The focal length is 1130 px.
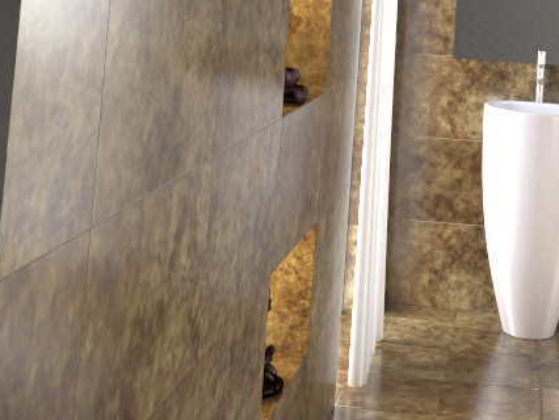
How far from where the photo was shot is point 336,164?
361cm

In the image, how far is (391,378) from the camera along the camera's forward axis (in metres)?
4.33

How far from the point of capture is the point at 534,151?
4524mm

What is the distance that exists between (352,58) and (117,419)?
209cm

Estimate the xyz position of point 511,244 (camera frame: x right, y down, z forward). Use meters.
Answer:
(0.92, 0.14, 4.66)

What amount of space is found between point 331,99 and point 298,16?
28 cm

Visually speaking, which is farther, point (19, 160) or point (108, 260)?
point (108, 260)

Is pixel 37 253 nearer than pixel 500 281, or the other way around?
pixel 37 253

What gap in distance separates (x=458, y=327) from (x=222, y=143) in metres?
2.89

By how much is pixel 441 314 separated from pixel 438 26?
120 cm

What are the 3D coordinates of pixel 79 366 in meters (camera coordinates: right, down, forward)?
(-0.25, 0.19, 1.64)

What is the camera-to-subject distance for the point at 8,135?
1308 mm

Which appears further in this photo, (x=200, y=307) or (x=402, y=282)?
(x=402, y=282)

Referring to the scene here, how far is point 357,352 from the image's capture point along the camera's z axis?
13.6 feet

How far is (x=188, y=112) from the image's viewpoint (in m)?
1.97

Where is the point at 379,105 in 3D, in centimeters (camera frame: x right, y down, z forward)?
(35, -35, 411)

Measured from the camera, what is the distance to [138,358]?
1885 mm

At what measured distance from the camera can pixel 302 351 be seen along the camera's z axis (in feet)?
11.3

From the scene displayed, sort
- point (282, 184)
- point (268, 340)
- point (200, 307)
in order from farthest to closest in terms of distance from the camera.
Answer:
point (268, 340), point (282, 184), point (200, 307)

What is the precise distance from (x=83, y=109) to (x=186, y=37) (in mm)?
432

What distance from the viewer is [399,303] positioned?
5209 mm

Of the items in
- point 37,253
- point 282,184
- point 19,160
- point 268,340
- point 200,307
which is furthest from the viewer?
point 268,340

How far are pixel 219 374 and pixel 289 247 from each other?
62cm
